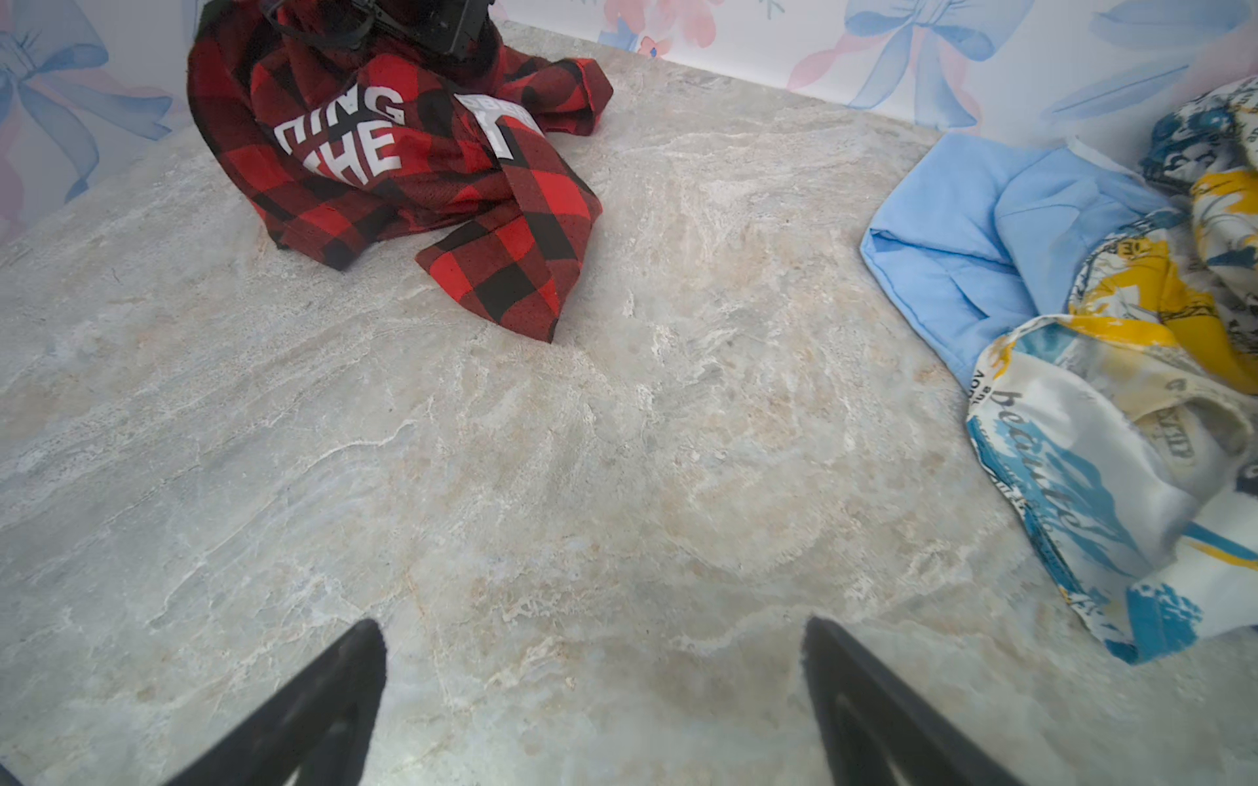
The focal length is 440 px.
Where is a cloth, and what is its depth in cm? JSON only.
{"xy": [980, 238], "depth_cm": 35.6}
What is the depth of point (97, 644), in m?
0.240
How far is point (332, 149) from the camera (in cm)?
32.9
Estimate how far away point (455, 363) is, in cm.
31.9
